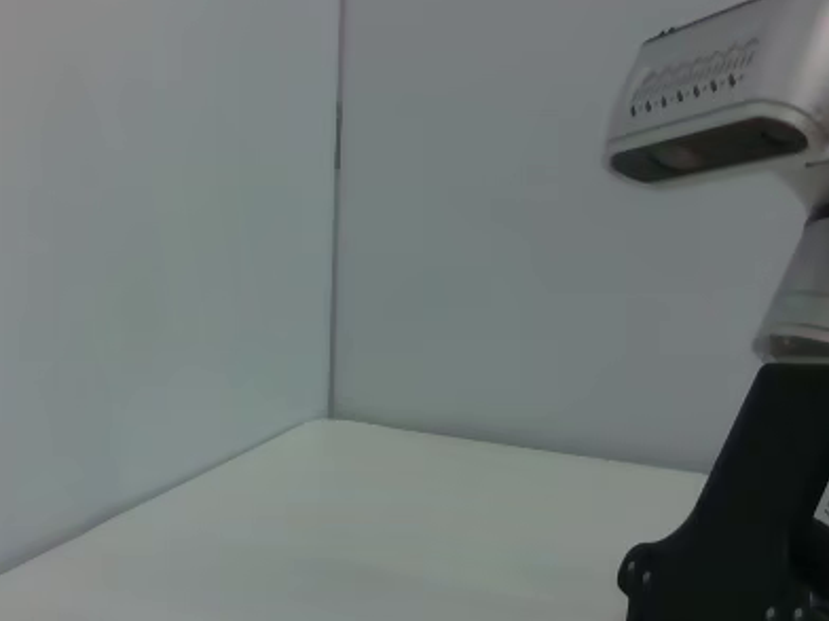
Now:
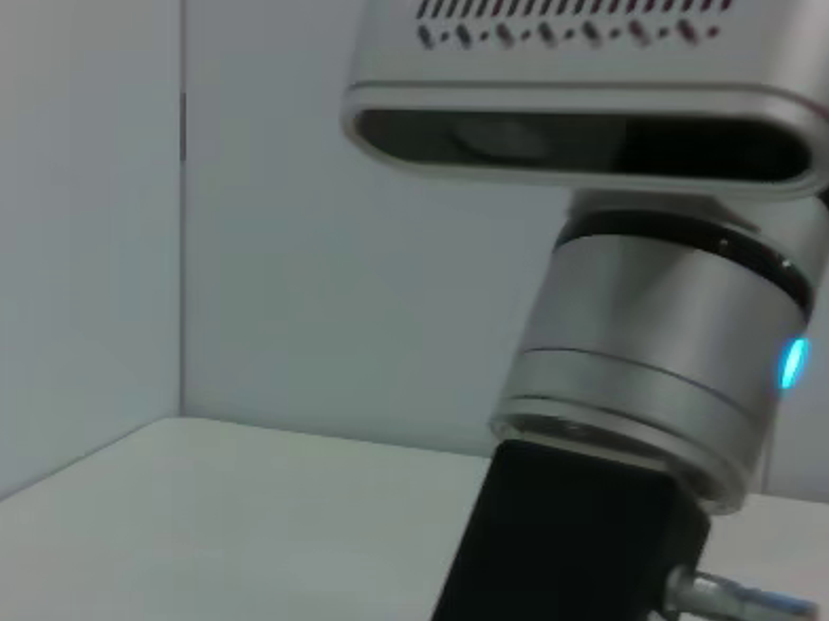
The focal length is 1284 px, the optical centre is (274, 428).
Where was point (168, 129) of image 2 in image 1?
[324, 138]
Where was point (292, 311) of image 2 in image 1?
[442, 316]
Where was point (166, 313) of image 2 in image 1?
[317, 317]
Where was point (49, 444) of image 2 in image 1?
[207, 441]
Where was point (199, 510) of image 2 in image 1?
[351, 507]
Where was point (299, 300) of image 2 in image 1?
[449, 305]
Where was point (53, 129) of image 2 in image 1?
[218, 139]
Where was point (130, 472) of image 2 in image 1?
[282, 469]
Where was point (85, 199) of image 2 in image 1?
[246, 206]
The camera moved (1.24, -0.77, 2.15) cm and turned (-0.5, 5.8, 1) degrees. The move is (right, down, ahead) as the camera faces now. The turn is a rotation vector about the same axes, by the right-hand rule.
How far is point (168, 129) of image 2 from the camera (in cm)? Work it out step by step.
In image 1: (324, 138)
Lens distortion: small
Without the rotation = (324, 138) rotated by (0.5, -5.8, -1) degrees = (189, 126)
Disparity in x = 189 - 168 = 21 px
Pixels from centre = 189 - 274 = -85 px
Depth = (focal length · move right - pixels from centre · move ahead) / disparity = (1284 · 1.24 - (-85) · 2.15) / 21 = (1592.16 - (-182.75)) / 21 = 1774.91 / 21 = 84.5 cm
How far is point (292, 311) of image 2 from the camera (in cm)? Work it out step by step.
In image 1: (442, 316)
Lens distortion: small
Without the rotation = (442, 316) rotated by (0.5, -5.8, -1) degrees = (309, 304)
Disparity in x = 309 - 292 = 17 px
Pixels from centre = 309 - 274 = 35 px
Depth = (focal length · move right - pixels from centre · move ahead) / disparity = (1284 · 1.24 - 35 · 2.15) / 17 = (1592.16 - 75.25) / 17 = 1516.91 / 17 = 89.2 cm
